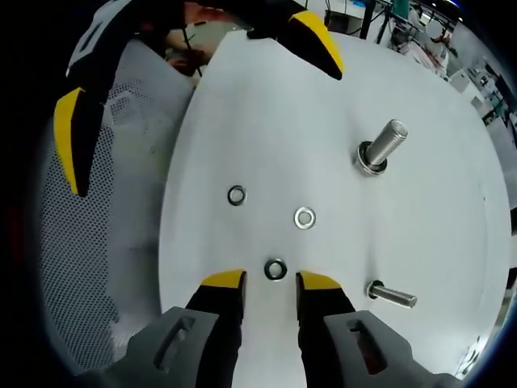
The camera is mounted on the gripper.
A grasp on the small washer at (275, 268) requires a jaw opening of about 1.9cm.
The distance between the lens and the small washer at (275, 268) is 13.5cm.
